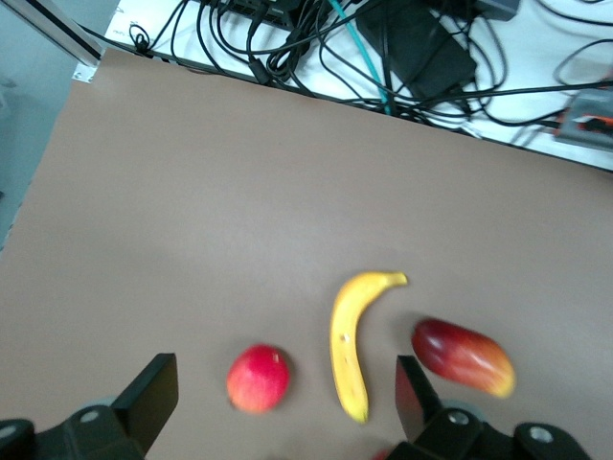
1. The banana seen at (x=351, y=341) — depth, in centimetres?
approx. 45.8 cm
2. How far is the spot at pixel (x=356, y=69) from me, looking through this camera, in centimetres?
approx. 53.8 cm
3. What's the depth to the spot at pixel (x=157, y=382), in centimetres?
approx. 13.2 cm
